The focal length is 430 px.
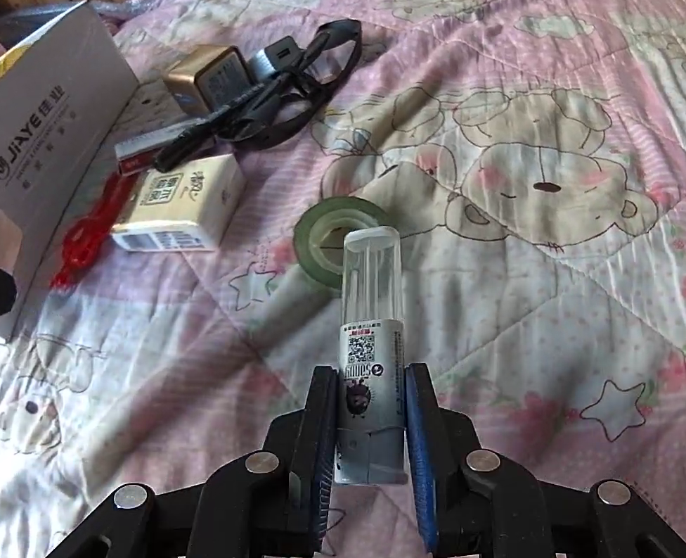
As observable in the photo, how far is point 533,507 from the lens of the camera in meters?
0.060

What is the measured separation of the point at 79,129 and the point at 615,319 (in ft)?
1.395

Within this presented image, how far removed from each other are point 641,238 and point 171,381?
0.755 feet

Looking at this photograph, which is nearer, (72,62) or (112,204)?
(112,204)

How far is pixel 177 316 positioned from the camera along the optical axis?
0.718 feet

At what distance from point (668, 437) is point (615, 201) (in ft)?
0.382

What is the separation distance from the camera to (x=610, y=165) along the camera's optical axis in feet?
0.636

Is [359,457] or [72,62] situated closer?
[359,457]

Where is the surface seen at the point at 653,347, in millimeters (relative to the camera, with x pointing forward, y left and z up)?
(142, -126, -29)

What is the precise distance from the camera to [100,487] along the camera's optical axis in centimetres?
17.4

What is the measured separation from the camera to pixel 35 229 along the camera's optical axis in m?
0.285

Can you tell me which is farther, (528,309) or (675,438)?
(528,309)

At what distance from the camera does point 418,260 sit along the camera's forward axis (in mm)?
196

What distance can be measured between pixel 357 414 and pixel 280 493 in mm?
39

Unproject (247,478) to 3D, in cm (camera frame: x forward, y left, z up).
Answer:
(7.2, 1.8, -3.6)

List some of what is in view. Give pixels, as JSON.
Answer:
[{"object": "small clear-capped bottle", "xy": [370, 357]}]

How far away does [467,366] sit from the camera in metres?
0.164

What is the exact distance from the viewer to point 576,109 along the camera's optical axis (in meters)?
0.221
